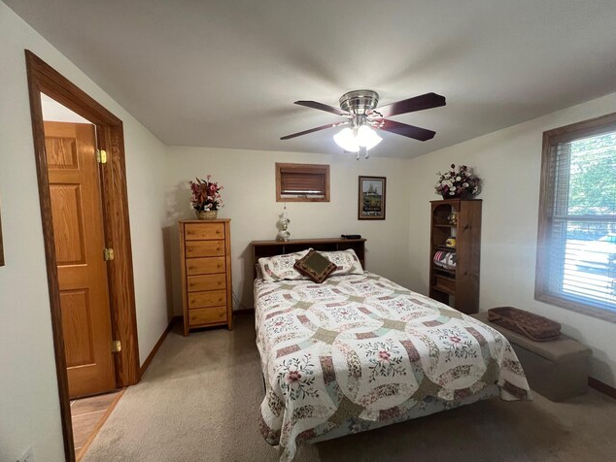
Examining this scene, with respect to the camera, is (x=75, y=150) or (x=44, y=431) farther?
(x=75, y=150)

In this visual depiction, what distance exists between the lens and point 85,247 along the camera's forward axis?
1875mm

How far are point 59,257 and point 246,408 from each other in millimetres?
1770

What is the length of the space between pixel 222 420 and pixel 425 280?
3.21 metres

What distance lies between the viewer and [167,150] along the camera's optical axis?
3180mm

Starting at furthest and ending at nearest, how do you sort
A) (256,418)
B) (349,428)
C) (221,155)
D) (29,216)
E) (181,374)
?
(221,155)
(181,374)
(256,418)
(349,428)
(29,216)

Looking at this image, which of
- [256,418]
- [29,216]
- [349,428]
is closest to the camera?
[29,216]

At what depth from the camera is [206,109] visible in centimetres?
207

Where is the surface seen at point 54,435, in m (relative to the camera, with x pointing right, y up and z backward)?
(-1.27, -1.02, -1.24)

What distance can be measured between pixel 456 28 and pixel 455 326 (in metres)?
1.73

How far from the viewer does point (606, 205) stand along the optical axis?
1.95m

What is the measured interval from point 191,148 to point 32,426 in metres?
2.91

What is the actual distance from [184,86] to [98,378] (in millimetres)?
2338

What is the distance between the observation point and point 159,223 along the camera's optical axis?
2901mm

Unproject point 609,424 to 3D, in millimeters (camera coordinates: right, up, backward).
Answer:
(2026, -1301, -1641)

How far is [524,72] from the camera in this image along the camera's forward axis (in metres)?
1.55

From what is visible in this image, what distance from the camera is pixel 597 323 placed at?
1.97 m

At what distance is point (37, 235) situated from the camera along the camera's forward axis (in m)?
1.18

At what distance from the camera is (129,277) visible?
2.03m

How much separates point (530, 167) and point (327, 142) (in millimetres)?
2095

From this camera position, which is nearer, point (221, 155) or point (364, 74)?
point (364, 74)

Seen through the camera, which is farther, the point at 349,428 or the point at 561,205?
the point at 561,205

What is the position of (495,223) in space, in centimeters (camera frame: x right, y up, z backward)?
(211, 8, -277)
